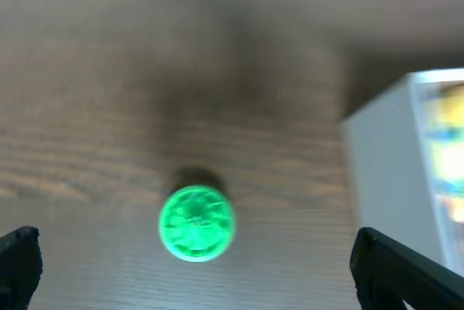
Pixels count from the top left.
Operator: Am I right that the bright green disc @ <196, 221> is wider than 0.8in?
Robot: Yep.
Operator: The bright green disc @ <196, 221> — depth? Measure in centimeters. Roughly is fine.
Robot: About 23cm.
